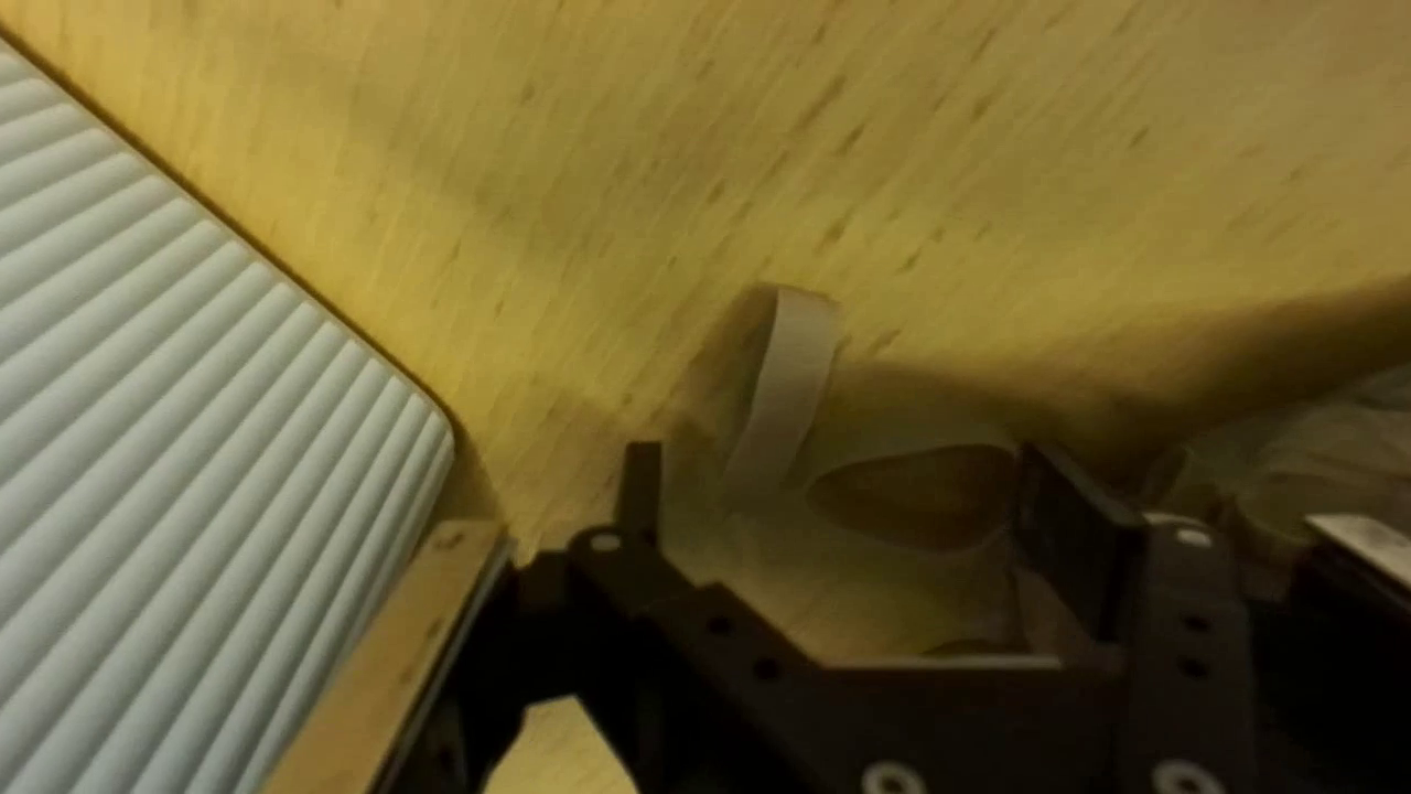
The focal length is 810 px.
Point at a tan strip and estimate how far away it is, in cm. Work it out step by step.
Position in the image: (785, 386)
Opposite edges: (754, 392), (816, 410)
Apparent size = sqrt((816 - 754)**2 + (410 - 392)**2) = 65 px
Physical size ~ 1.4 cm
Distance = focal length * physical size / apparent size = 810 * 1.4 / 65 = 17.4 cm
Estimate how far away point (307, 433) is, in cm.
16.1
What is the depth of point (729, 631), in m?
0.093
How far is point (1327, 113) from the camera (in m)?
0.135
